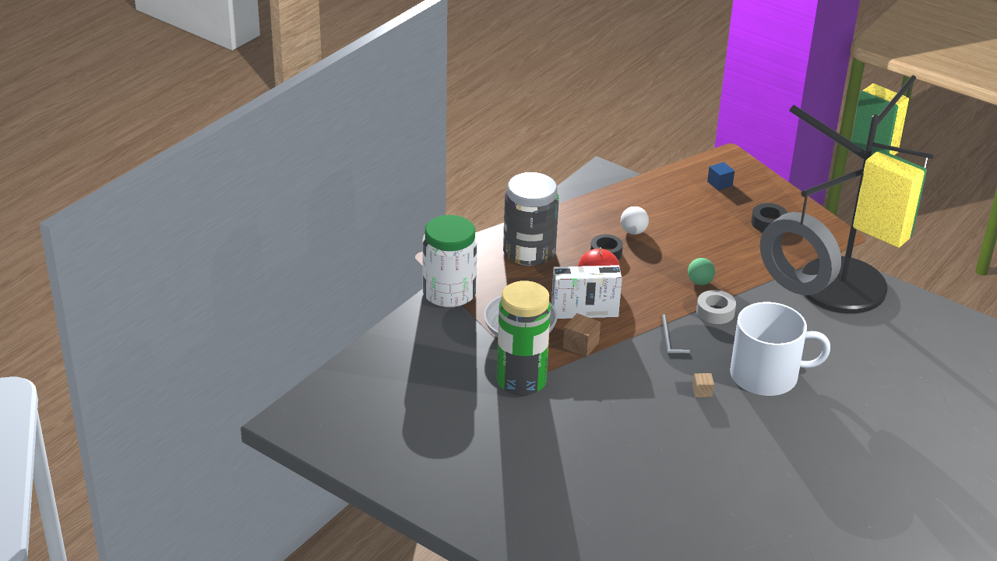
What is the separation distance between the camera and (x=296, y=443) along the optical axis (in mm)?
2065

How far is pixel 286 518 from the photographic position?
2889 mm

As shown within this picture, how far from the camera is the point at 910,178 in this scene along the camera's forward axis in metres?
2.148

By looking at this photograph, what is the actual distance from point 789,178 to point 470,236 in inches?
62.05

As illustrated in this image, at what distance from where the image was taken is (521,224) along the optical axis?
2334 millimetres

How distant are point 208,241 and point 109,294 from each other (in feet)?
0.639

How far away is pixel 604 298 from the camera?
2267mm

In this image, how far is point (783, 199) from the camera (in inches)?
100.00

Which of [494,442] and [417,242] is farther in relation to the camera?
[417,242]

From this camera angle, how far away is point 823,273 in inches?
84.98

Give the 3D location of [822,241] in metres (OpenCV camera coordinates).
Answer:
(0.429, -0.051, 2.135)

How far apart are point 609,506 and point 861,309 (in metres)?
0.551

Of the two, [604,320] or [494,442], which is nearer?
[494,442]

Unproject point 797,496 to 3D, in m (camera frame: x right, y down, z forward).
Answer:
(0.374, 0.270, 2.012)

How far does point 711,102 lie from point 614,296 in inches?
83.25

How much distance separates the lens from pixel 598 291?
225.8 centimetres

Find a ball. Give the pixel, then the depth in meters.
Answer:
[701, 271], 2.329 meters

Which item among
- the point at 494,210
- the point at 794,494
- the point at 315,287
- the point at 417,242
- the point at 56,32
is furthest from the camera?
the point at 56,32
